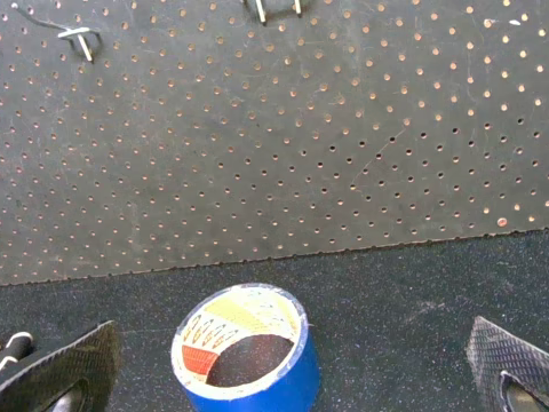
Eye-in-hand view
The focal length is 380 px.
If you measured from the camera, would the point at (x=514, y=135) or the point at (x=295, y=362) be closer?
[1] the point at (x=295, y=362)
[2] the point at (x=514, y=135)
1
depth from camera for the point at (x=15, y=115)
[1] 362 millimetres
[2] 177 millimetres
1
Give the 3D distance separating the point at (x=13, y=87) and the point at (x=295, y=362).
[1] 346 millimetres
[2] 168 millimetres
1
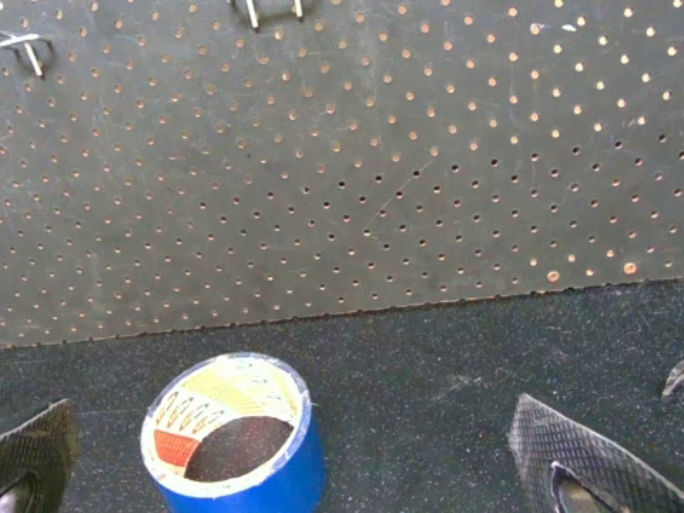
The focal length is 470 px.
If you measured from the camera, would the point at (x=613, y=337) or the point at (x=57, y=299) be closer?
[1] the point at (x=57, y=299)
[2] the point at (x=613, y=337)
2
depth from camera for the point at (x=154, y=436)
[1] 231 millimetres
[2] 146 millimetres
1
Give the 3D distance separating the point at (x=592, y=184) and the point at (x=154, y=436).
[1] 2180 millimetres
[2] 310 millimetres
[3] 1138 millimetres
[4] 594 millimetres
2
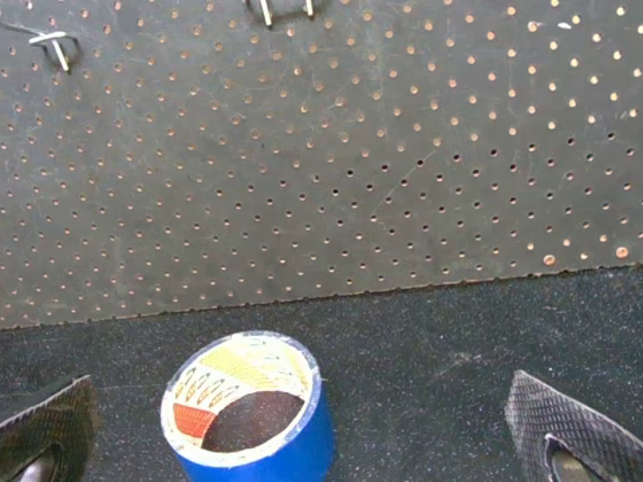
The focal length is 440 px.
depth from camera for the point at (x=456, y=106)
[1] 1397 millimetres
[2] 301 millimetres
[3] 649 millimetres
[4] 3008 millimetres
2
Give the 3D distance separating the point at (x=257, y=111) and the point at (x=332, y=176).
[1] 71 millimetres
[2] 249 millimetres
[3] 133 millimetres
1
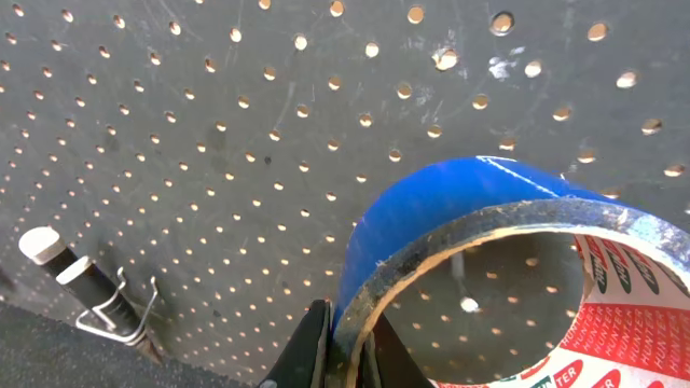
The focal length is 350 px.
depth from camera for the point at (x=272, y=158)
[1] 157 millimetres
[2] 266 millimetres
1
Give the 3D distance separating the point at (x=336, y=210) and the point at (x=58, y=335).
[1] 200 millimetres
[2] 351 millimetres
2
